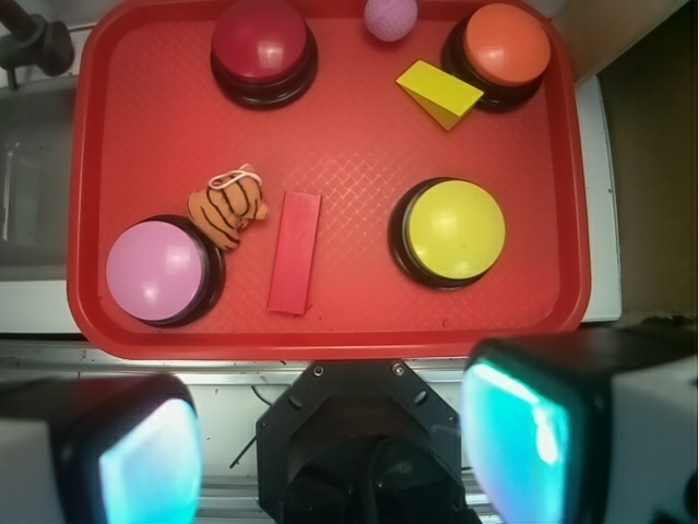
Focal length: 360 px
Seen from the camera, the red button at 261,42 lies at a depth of 27.0cm.
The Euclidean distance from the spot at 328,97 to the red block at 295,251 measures 13.7cm.
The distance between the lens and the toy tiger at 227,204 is 27.4cm.
